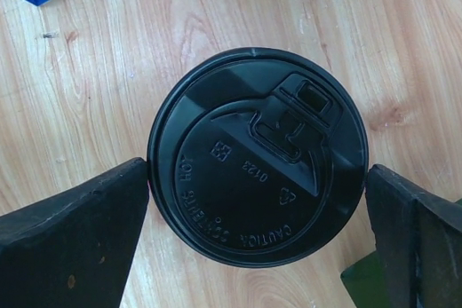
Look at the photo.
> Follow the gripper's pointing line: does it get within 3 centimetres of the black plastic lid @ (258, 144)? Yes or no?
yes
